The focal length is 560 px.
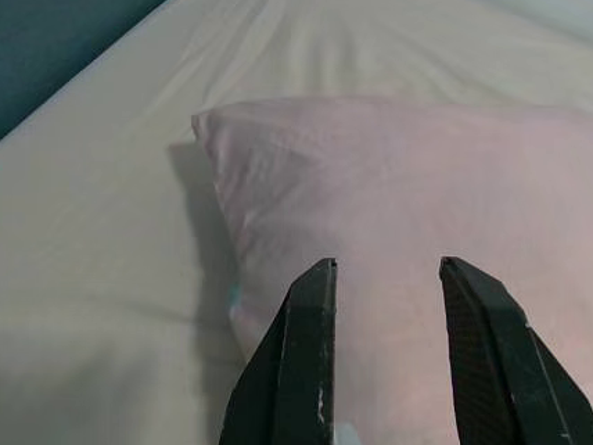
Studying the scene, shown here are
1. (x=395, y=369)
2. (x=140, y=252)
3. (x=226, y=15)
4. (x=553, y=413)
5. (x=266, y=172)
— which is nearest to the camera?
(x=553, y=413)

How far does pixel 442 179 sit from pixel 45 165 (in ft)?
1.125

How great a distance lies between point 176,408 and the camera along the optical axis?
0.381m

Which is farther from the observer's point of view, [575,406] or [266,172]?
[266,172]

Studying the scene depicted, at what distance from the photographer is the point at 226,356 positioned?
1.333 feet

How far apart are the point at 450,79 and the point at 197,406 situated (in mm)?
480

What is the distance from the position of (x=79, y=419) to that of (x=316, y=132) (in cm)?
23.8

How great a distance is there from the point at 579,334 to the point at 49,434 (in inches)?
12.38

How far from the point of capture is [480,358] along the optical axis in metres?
0.083

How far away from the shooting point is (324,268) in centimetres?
10.2

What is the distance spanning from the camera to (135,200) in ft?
1.582

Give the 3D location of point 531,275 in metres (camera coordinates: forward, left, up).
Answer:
(0.279, -0.119, -0.027)

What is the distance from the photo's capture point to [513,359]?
0.252 feet

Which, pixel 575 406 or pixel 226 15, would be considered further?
pixel 226 15

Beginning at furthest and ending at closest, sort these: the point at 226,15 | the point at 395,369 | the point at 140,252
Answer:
the point at 226,15, the point at 140,252, the point at 395,369

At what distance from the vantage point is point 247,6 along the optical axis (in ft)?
2.266

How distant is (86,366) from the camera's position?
39.2 cm

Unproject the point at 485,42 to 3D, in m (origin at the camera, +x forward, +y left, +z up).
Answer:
(0.753, -0.261, 0.248)

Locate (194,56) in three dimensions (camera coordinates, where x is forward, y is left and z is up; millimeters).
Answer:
(614, 110, 180)

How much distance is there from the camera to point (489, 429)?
0.256 feet

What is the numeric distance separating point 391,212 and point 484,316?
0.229 meters

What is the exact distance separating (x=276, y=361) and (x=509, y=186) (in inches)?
10.90

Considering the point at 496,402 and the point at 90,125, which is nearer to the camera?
the point at 496,402
